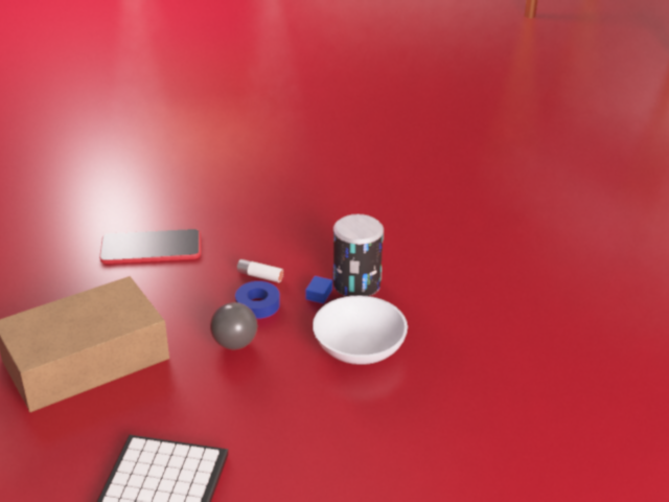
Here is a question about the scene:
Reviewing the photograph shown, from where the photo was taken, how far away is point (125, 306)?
1.376m

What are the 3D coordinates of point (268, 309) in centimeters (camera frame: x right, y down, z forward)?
(-9.8, 8.6, 146.3)

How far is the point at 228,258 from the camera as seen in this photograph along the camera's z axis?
1587 millimetres

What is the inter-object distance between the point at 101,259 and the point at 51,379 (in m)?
0.312

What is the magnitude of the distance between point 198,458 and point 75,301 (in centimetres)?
31.2

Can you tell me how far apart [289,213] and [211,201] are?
141mm

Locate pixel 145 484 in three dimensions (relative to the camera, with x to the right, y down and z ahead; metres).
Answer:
(-0.226, 0.280, 1.187)

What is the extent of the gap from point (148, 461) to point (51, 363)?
0.626 ft

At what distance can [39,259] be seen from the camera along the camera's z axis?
157.9 cm

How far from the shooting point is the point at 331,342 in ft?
4.642

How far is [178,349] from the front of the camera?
1.409m

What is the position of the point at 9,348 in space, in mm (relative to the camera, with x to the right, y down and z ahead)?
(-426, 128, 1303)

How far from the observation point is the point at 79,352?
1301 mm

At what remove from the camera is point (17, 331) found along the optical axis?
4.370ft

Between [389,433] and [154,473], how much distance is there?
0.302 m

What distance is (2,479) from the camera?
121.4 centimetres

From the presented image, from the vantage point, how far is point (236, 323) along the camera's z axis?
136.9 centimetres
